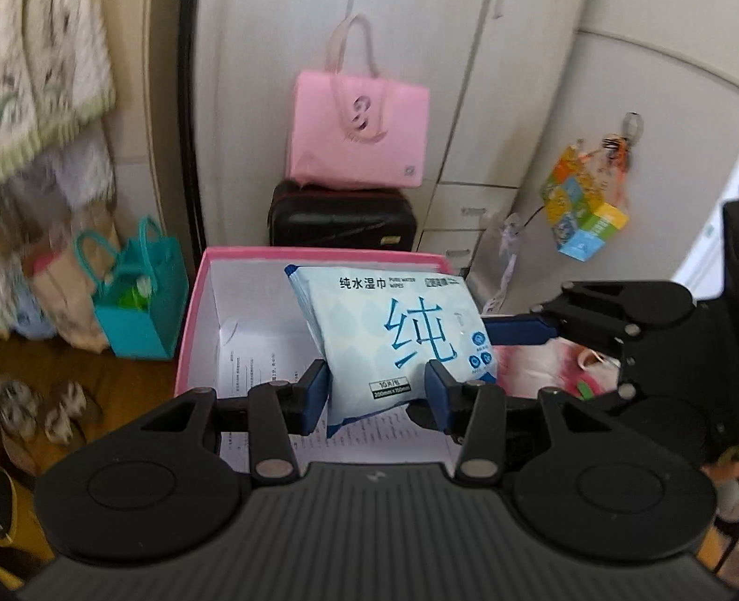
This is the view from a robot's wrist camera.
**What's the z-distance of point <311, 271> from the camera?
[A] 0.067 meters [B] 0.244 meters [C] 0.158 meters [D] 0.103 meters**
C

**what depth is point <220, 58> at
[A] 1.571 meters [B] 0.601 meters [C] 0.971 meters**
B

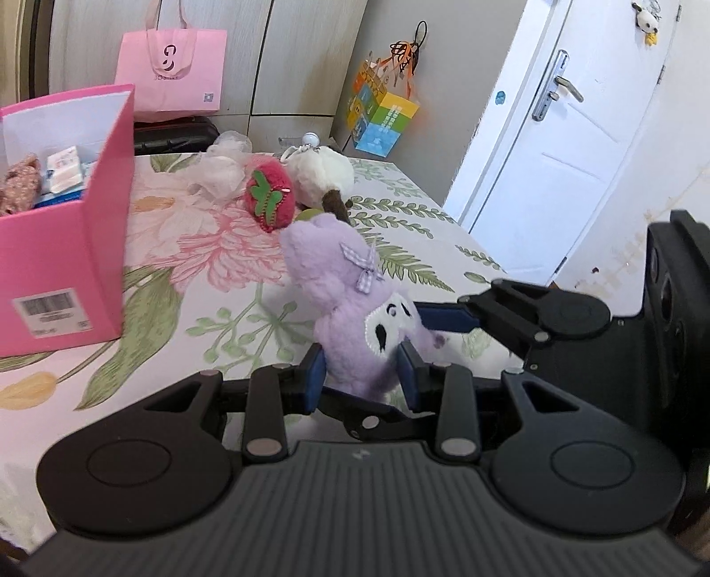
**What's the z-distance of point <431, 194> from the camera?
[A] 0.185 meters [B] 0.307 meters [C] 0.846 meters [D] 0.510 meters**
C

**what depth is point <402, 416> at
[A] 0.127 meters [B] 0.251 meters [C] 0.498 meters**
A

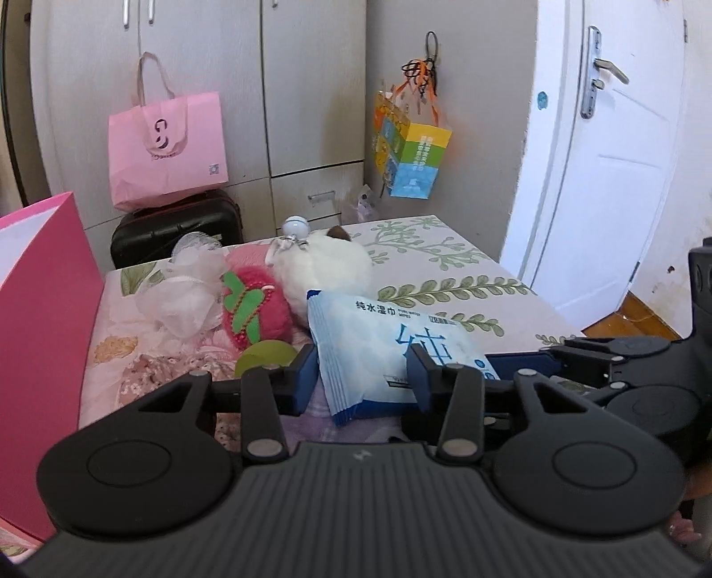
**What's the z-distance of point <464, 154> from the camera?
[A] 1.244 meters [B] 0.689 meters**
B

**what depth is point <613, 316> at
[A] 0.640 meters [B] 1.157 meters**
B

